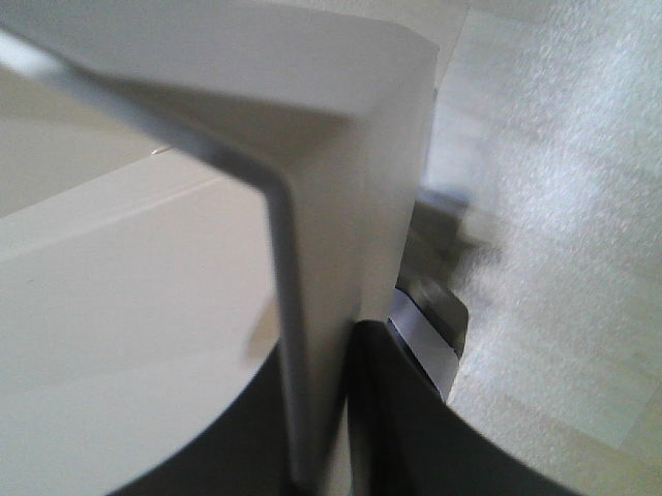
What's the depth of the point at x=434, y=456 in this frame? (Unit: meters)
0.067

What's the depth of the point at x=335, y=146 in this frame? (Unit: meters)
0.097

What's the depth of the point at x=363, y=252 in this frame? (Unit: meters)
0.148

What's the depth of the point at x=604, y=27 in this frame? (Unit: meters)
0.652

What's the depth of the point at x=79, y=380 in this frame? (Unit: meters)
0.267

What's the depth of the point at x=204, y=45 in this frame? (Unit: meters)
0.134

